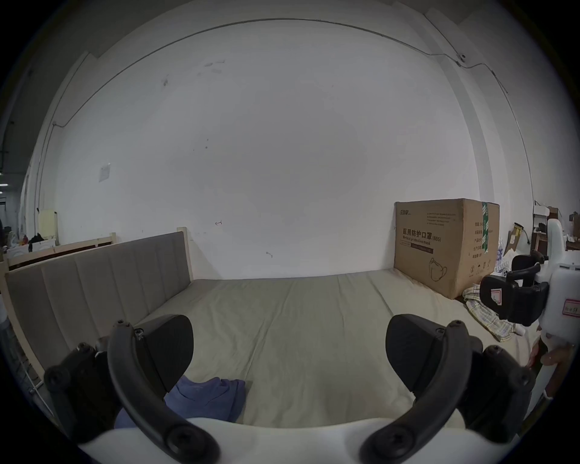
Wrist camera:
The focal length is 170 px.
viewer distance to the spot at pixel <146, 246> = 649mm.
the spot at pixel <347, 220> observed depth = 1103mm.
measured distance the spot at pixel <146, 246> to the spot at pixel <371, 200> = 1371mm.
